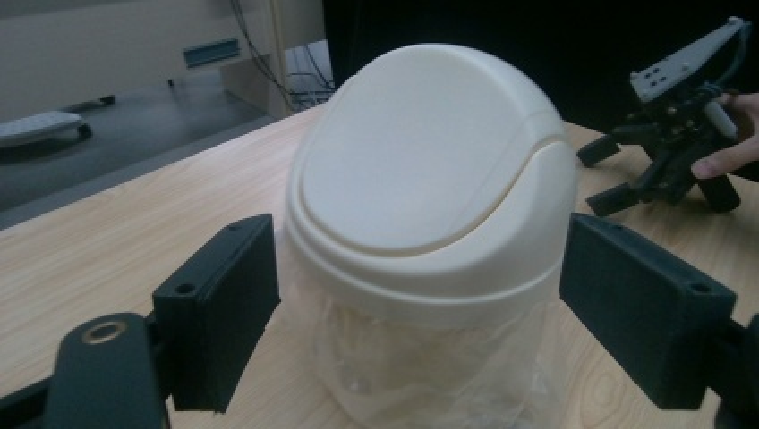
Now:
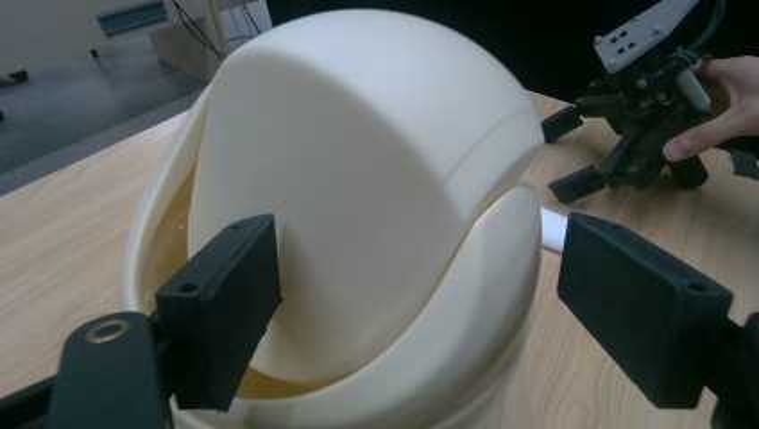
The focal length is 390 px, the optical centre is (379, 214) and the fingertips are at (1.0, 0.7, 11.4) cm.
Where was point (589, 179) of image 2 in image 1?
[623, 194]
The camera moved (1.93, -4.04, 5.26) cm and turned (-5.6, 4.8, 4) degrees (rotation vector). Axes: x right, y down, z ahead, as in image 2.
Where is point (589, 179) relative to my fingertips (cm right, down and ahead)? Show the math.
In image 1: (623, 194)
Lens distortion: small
With the camera's turn undone = (623, 194) rotated by (5.6, -4.8, -4) degrees = (579, 142)
Parallax in y = 142 - 179 = -37 px
Pixels from centre = 142 - 214 = -72 px
Depth = (focal length × move down - pixels from centre × move ahead) / parallax = (390 × (-4.04) - (-72) × 5.26) / (-37) = (-1575.6 - (-378.72)) / (-37) = -1196.88 / (-37) = 32.3 cm
Right of the camera ≈ 17.5 cm
Down from the camera ≈ -3.0 cm
Offset = (right, down, depth) - fingertips = (17.5, -3.0, 32.3) - (1.0, 0.7, 11.4) = (16.5, -3.7, 20.9) cm
Is that point where the fingertips would close? no
